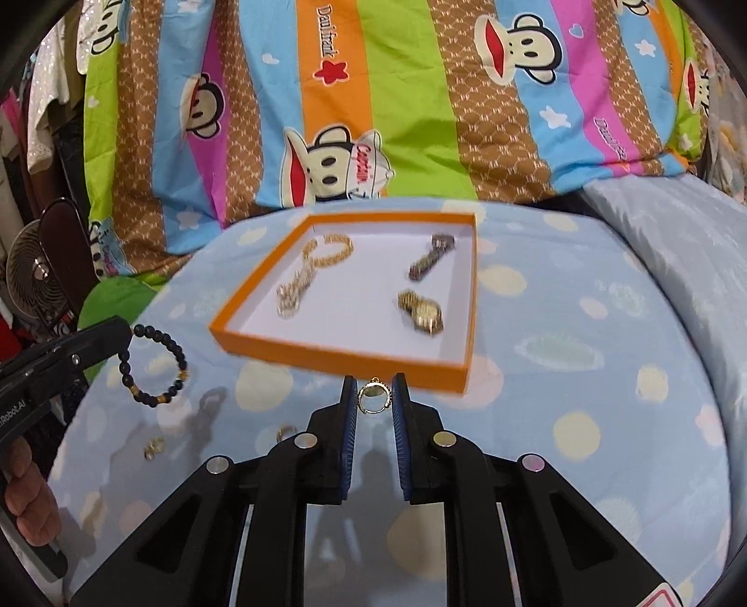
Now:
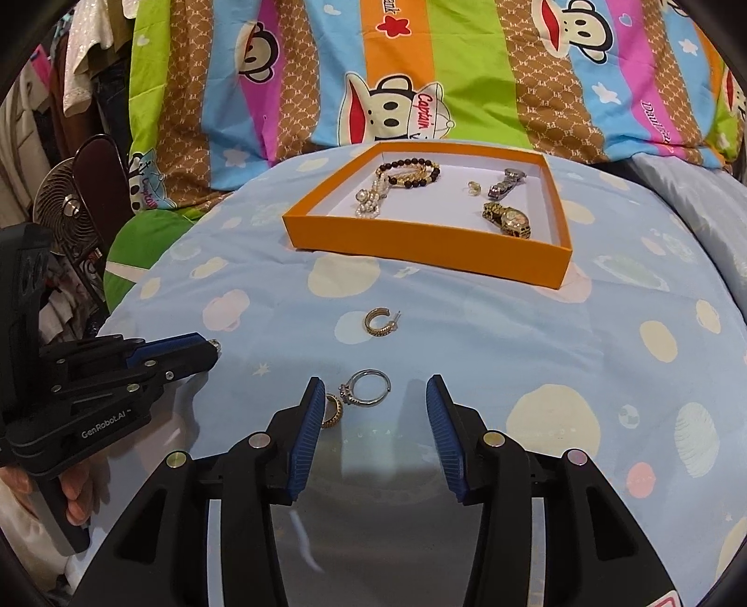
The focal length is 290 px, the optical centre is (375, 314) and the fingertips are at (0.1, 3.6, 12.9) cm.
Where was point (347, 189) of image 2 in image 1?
[271, 281]
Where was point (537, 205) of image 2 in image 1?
[463, 278]
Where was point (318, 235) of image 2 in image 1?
[239, 346]
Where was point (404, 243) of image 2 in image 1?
[309, 358]
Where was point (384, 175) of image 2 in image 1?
[310, 257]
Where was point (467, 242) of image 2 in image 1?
[362, 361]
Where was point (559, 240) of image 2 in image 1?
[466, 339]
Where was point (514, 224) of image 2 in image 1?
[425, 319]
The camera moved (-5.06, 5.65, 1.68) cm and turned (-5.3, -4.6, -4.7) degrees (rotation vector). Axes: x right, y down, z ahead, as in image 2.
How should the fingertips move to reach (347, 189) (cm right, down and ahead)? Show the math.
Match in image 1: (271, 281)
Lens distortion: too large to triangulate
Depth: about 28.4 cm
Right of the camera: about -2.9 cm
Down from the camera: about -13.2 cm
Offset = (right, down, depth) - fingertips = (-2.9, -13.2, 28.4) - (0.1, 3.6, 12.9) = (-3.0, -16.8, 15.5) cm
Between the fingers? no
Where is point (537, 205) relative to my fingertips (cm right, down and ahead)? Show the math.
Match in image 1: (463, 278)
Lens distortion: too large to triangulate
Depth: about 23.1 cm
Right of the camera: about 15.5 cm
Down from the camera: about -10.4 cm
Offset = (right, down, depth) - fingertips = (15.5, -10.4, 23.1) - (0.1, 3.6, 12.9) = (15.4, -14.0, 10.2) cm
Between the fingers? no
